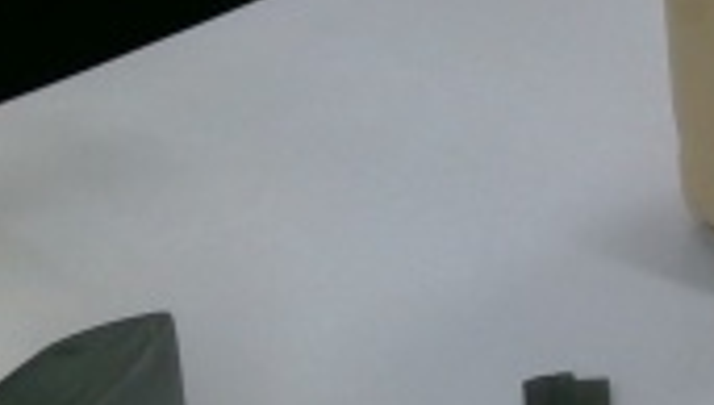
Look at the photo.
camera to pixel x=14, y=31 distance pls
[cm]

Estimated at 92.7 cm.

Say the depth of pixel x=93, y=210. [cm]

Somewhere near 44.6 cm.

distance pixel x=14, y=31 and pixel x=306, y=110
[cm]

Around 53.5 cm.

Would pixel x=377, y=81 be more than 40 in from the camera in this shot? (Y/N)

N

